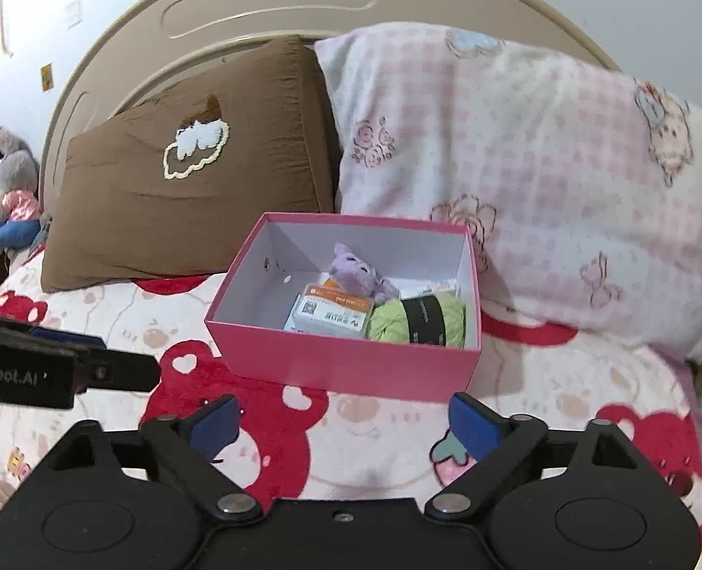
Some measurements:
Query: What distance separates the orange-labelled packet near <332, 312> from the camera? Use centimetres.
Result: 43.5 centimeters.
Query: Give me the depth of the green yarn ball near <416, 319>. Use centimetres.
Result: 40.1 centimeters.
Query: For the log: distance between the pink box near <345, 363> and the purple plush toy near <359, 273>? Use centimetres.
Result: 12.4 centimeters.
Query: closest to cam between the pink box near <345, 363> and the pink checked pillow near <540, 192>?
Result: The pink box.
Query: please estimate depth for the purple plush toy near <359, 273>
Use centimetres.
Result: 44.6 centimeters.
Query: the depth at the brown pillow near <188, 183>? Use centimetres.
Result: 52.7 centimeters.
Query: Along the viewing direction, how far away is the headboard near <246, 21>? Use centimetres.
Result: 48.0 centimeters.
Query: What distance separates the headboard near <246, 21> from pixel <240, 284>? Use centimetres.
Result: 45.1 centimeters.
